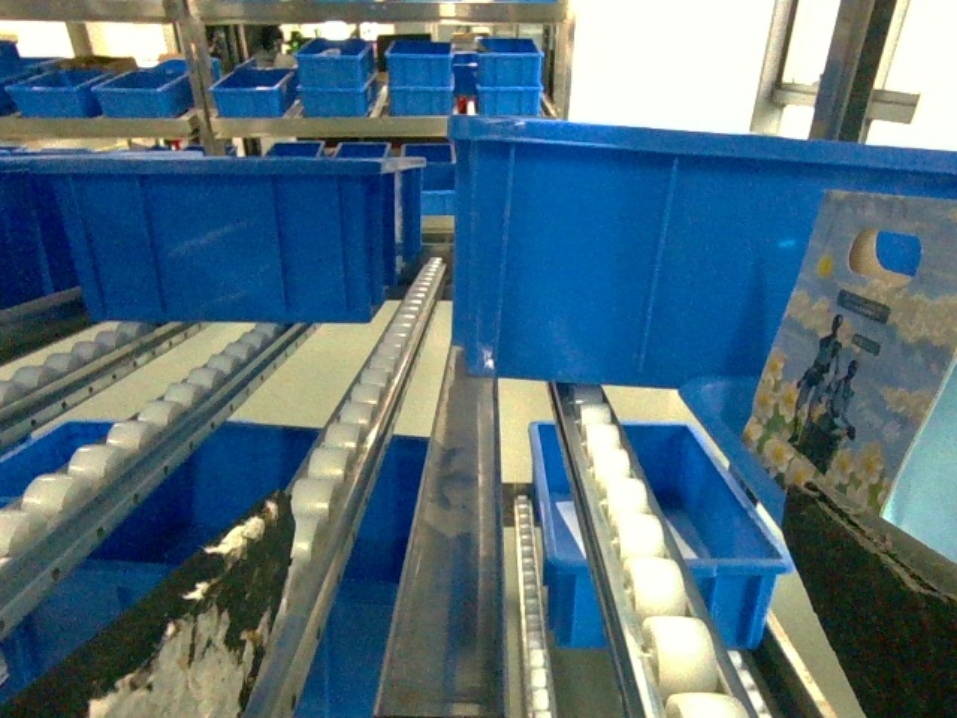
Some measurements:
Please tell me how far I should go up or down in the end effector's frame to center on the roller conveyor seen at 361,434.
In the gripper's frame, the vertical correction needed to align with the roller conveyor seen at 361,434 is 17.1 centimetres down.
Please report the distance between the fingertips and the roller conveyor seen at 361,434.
The straight-line distance between the gripper tips and the roller conveyor seen at 361,434 is 32.0 centimetres.
